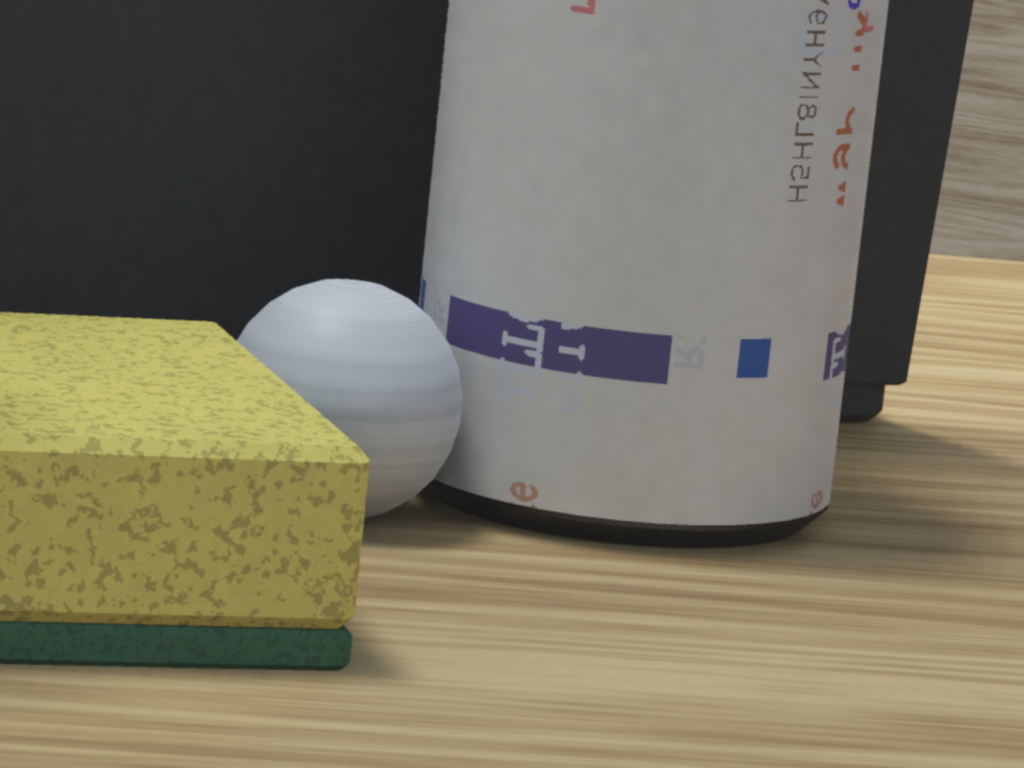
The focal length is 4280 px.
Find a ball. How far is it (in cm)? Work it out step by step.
Location: (367, 377)
Edge pixels: (302, 286), (437, 472)
Span in pixels = sqrt((437 - 302)^2 + (472 - 286)^2) = 230 px
Actual span ≈ 3.8 cm
Depth = focal length * actual span / span in pixels = 4280 * 3.8 / 230 = 70.7 cm
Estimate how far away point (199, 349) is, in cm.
66.8
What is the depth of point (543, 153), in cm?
69.9
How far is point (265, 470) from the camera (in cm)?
60.2
